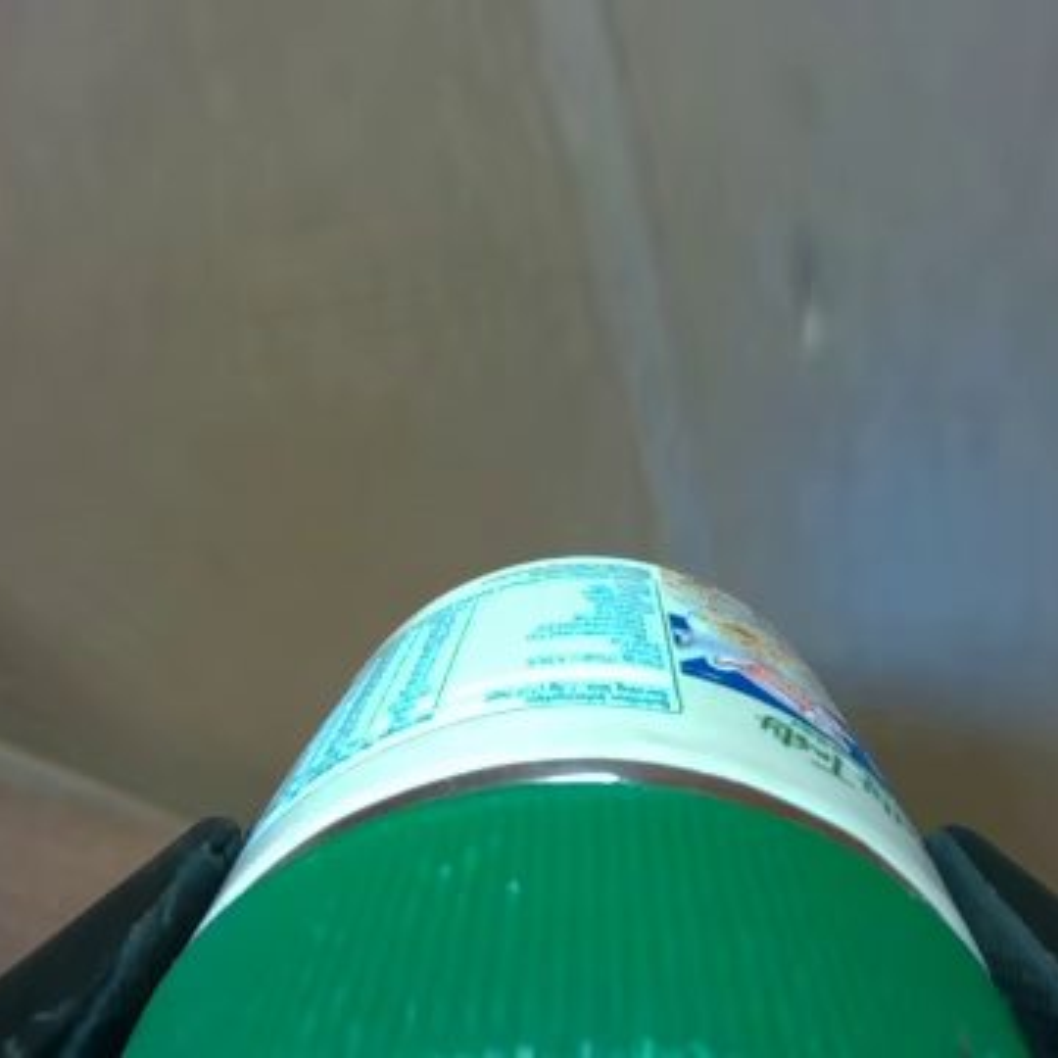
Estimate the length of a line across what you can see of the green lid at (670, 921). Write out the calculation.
True size ≈ 5.3 cm
Endpoints: (213, 921), (941, 921)
Apparent size = 941 − 213 = 728 px
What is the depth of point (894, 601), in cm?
21.0
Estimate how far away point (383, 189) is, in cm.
20.7
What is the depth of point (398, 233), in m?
0.211
